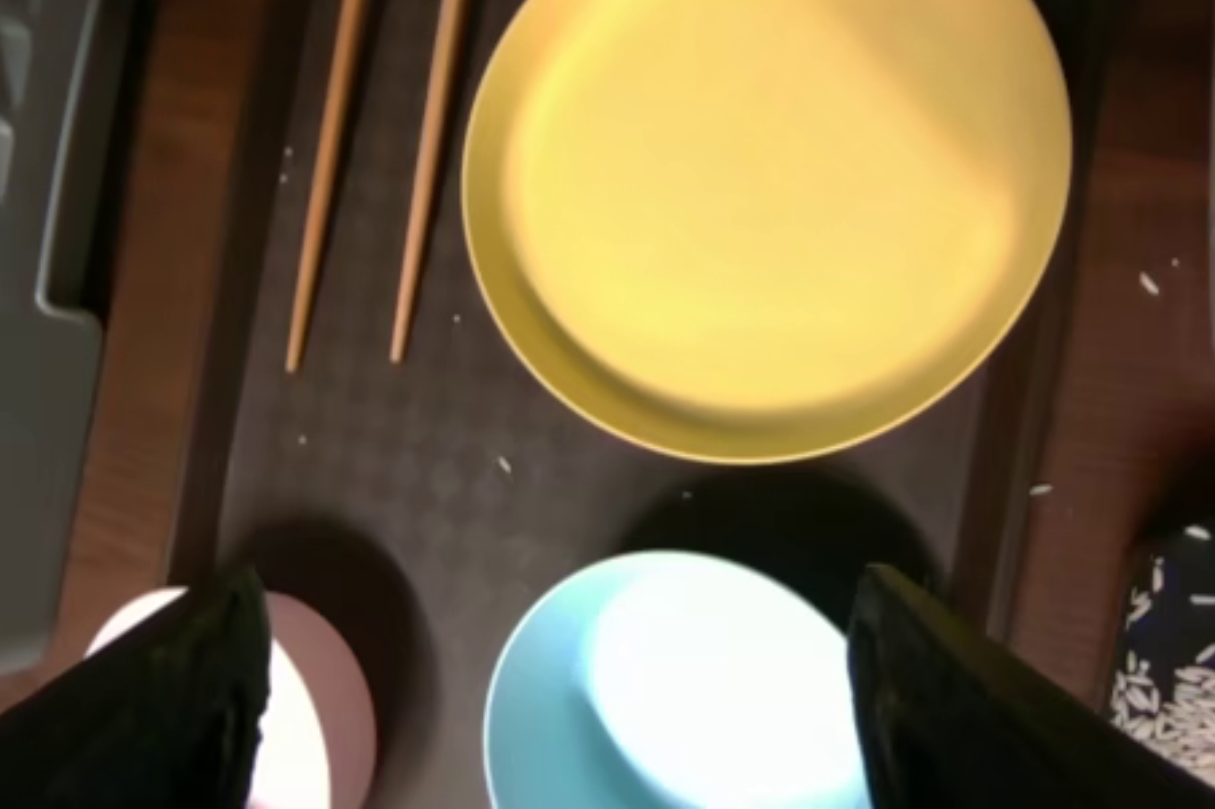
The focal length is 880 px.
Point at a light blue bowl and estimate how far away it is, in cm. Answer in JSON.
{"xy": [649, 700], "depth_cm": 28.4}
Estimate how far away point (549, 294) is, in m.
0.306
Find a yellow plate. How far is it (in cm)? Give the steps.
Location: (767, 165)
Edges: (466, 166), (1068, 166)
Size in pixels = 1068 - 466 = 602 px
Real size ≈ 18.4 cm
Depth = focal length · real size / size in pixels = 880 · 18.4 / 602 = 26.9 cm
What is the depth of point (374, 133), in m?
0.342
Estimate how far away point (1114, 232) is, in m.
0.247
